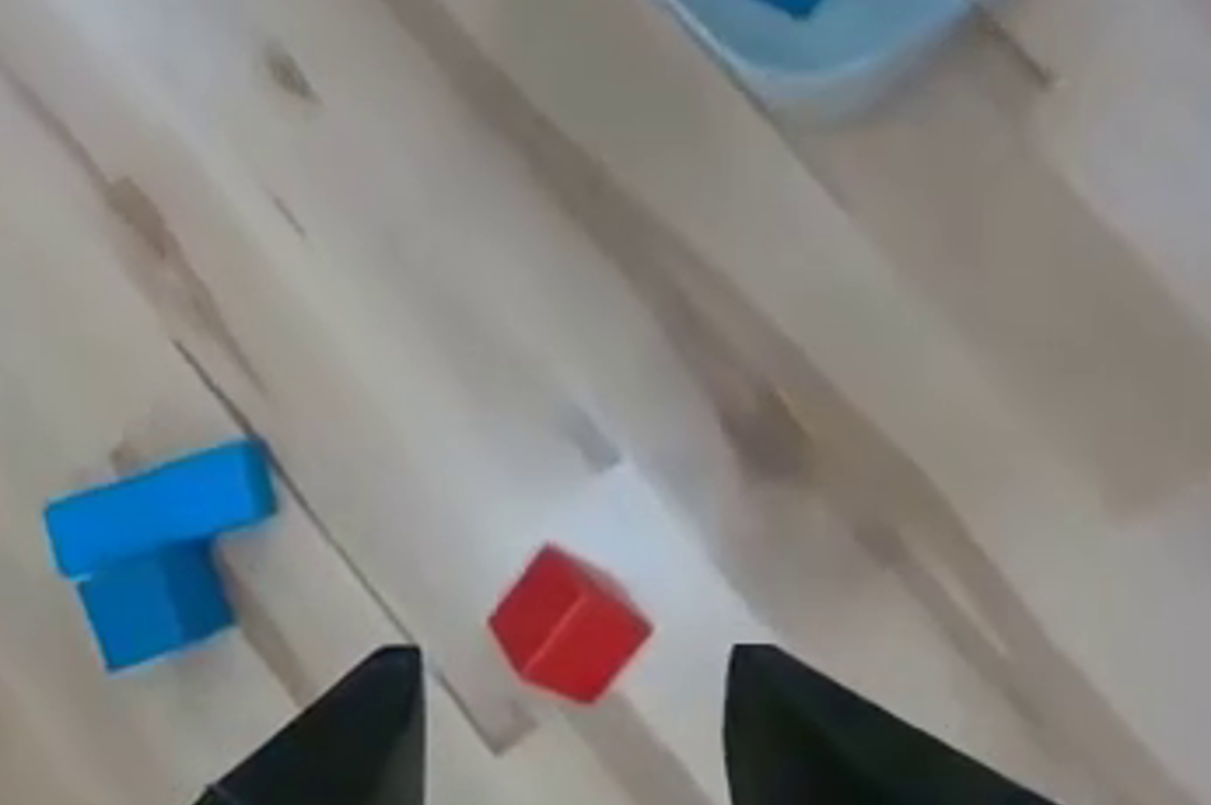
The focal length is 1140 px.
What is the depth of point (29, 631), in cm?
38.9
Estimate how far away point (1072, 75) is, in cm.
28.0
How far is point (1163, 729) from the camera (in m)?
0.288
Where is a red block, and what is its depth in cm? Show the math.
Pixel: (572, 628)
Edges: (514, 590), (620, 669)
Apparent size = sqrt((620 - 514)^2 + (669 - 590)^2) = 132 px
Physical size ≈ 3.8 cm
Distance = focal length * physical size / apparent size = 1140 * 3.8 / 132 = 32.8 cm
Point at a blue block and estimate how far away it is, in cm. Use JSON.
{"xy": [197, 498], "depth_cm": 34.8}
